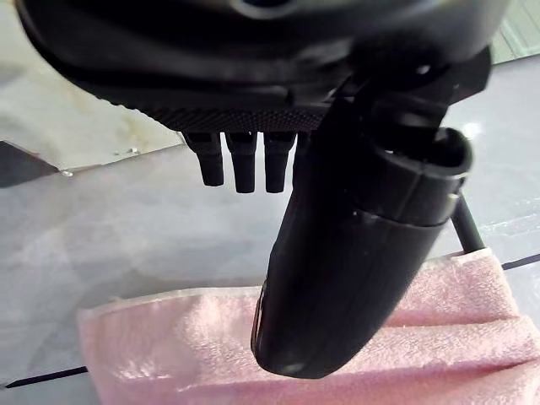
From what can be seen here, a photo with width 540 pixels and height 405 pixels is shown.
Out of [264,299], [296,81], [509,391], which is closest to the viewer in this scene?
[296,81]

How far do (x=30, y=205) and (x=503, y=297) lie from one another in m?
0.454

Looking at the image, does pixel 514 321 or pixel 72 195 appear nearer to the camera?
pixel 514 321

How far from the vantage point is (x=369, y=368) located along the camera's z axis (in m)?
0.157

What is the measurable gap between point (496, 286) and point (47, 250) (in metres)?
0.409

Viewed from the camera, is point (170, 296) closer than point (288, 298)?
No

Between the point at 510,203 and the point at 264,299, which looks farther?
the point at 510,203

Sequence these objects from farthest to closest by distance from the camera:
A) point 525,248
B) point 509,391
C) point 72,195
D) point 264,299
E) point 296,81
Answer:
point 72,195
point 525,248
point 509,391
point 264,299
point 296,81

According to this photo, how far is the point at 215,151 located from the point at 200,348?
0.130 metres

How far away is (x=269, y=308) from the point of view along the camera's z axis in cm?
7.0

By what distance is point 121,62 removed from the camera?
0.150ft

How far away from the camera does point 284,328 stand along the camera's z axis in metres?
0.068

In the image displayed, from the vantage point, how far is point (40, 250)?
271 millimetres

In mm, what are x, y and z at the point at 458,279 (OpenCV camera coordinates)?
(123, 46, 176)

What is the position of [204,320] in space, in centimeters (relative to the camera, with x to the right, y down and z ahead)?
(-5.3, 7.4, 17.5)

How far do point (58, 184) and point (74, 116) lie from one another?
12.0cm

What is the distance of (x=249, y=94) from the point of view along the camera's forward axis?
54 millimetres

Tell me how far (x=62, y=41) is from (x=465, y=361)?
0.225 m

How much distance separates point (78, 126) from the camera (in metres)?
0.228

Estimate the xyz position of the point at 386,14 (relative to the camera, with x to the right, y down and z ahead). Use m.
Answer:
(0.016, -0.030, 0.039)

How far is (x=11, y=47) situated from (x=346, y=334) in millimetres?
241

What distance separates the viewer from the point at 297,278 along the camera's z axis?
0.194 ft

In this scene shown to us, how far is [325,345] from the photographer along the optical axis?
2.56 inches
